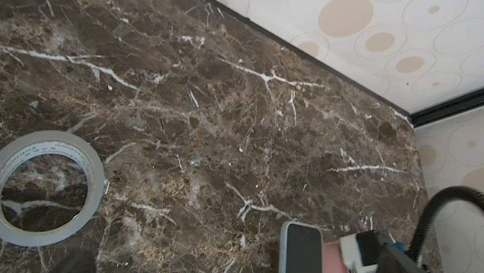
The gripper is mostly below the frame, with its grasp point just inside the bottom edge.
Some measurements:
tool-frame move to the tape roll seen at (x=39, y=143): Left 18.5 centimeters, down 6.4 centimeters and forward 16.3 centimeters.
